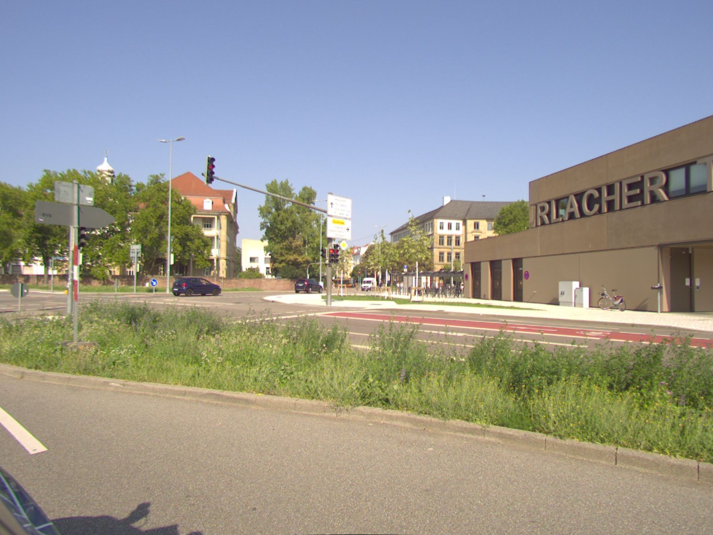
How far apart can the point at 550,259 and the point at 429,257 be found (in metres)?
7.05

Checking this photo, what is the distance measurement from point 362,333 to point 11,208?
269ft

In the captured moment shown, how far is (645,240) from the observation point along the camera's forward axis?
1963 centimetres

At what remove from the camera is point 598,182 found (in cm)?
2234

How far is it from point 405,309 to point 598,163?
482 inches

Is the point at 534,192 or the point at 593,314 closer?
the point at 593,314

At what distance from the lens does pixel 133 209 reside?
73.1 meters

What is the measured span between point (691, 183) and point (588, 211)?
17.8 ft

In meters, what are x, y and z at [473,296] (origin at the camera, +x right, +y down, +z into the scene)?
(9.45, 2.29, 35.79)

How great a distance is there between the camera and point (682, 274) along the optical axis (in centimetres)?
1934

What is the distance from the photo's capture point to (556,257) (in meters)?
25.6

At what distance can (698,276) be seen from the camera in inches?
761

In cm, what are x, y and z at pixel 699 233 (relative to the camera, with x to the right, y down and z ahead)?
(1337, -130, 1721)

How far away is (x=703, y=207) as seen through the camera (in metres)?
17.1

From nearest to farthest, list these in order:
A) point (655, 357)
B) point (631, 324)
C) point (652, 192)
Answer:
point (655, 357) < point (631, 324) < point (652, 192)

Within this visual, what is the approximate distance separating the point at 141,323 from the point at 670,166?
20.6 metres

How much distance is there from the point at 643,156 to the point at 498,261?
1325 centimetres

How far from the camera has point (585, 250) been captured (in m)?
23.2

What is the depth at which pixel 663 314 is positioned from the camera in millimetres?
18280

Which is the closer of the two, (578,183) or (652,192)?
(652,192)

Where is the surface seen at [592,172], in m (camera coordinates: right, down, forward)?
(12.15, -4.77, 22.82)

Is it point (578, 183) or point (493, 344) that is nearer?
point (493, 344)

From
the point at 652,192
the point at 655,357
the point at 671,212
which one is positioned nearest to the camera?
the point at 655,357
